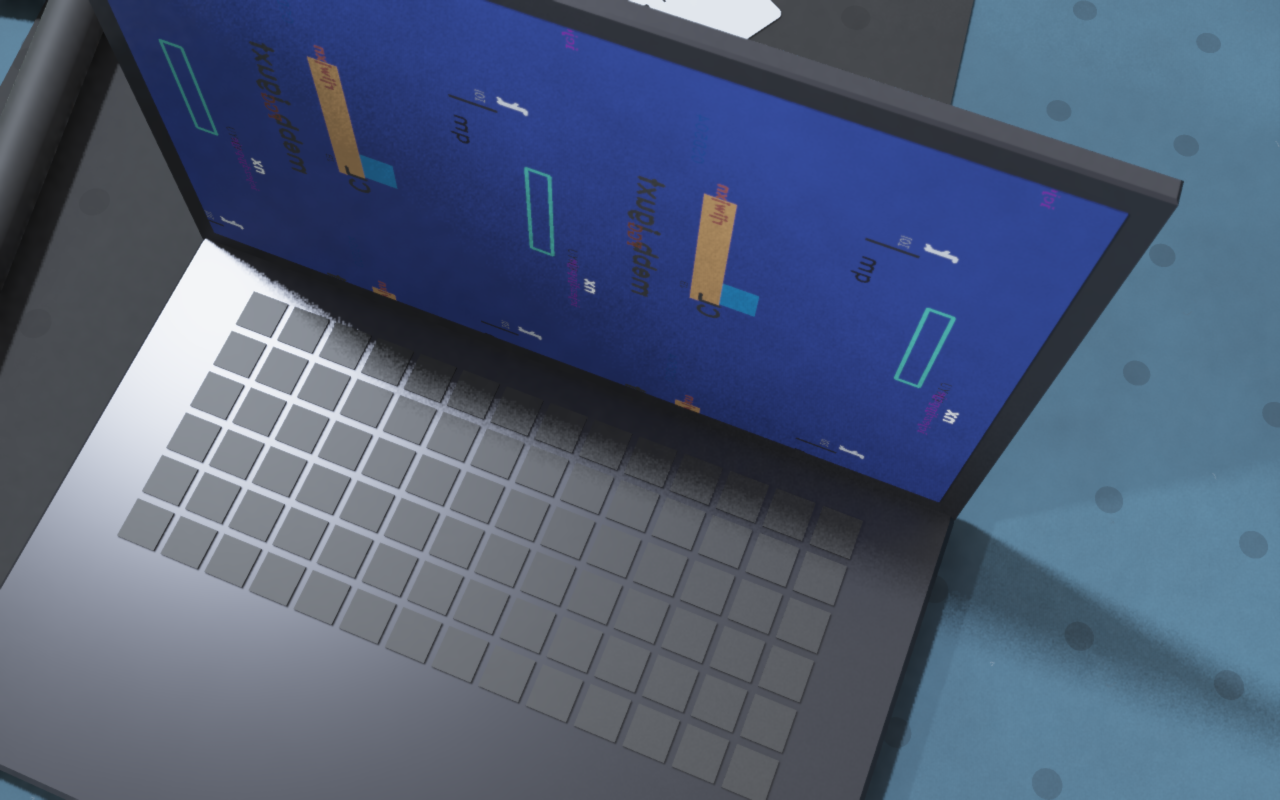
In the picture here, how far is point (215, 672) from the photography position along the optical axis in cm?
45.5

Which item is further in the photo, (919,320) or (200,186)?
(200,186)

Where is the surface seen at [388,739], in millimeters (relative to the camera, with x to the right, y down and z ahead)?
(-91, 123, 446)

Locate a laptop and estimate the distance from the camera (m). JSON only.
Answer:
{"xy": [539, 409], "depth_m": 0.489}

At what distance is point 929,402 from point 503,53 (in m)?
0.178

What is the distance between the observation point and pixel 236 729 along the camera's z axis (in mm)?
448

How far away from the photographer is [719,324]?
419 millimetres

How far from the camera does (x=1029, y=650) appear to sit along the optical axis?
1.536 feet

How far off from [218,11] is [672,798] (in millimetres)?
302

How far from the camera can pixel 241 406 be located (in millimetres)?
490

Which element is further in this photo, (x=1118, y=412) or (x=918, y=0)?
(x=918, y=0)

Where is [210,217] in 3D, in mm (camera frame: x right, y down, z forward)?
(-173, -74, 498)

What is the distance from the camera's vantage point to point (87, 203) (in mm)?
538

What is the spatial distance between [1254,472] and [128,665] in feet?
1.445

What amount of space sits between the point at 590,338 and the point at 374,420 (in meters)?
0.095

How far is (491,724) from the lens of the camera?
1.469 feet

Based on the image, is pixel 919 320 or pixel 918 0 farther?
pixel 918 0

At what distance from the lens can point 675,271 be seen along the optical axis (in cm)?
40.2
